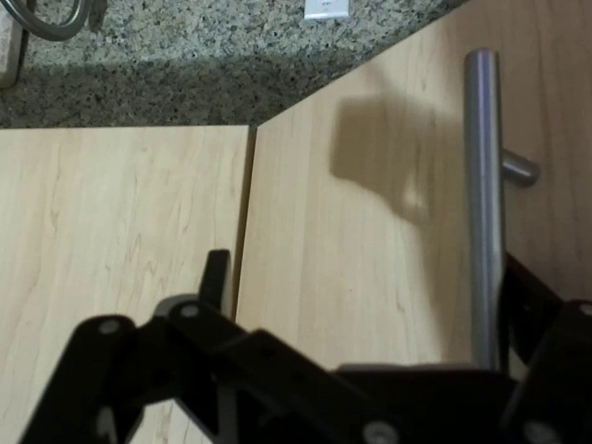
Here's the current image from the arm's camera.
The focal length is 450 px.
[INFO] the spot at pixel <53, 69> depth (millimetres): 800
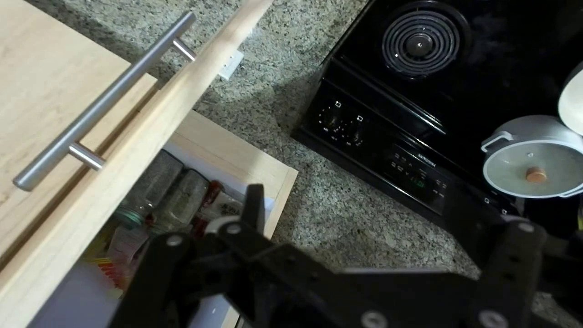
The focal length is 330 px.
[INFO] the spot at pixel <103, 83> depth (millimetres): 461
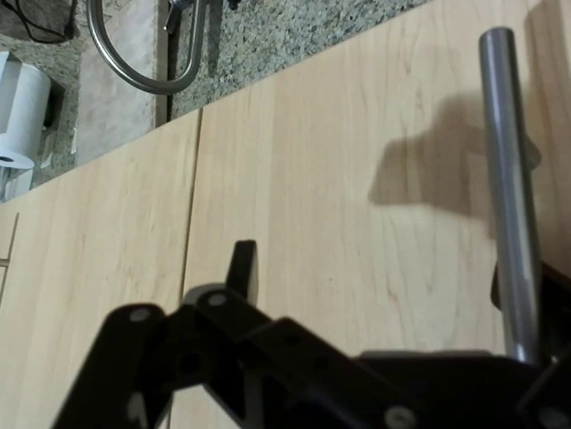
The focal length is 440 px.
[INFO] the spot at pixel <507, 120> depth (millimetres): 140
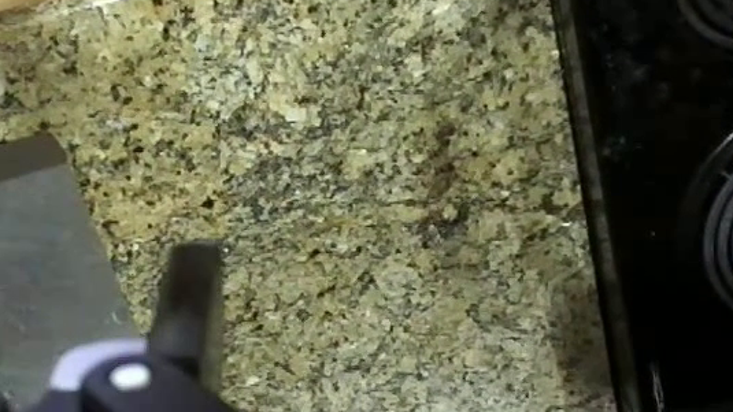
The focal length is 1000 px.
[INFO] the spot at pixel <310, 206> depth (millimetres): 830
